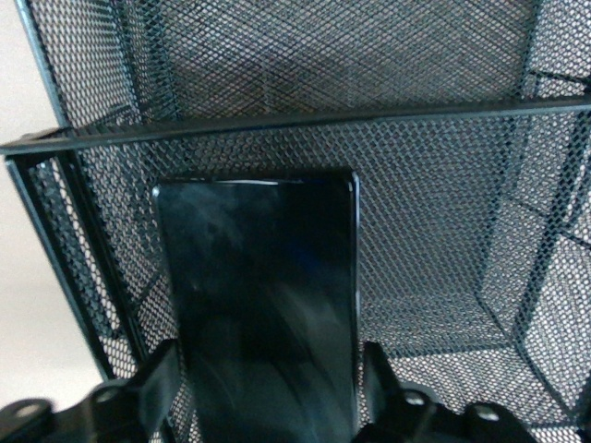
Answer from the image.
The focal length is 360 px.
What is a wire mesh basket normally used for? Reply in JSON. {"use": "storing and organizing items"}
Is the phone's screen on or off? Off
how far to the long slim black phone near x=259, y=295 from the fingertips 4.2 centimeters
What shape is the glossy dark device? It is a rectangle with slightly rounded corners.
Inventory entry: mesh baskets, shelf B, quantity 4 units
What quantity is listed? 4 units
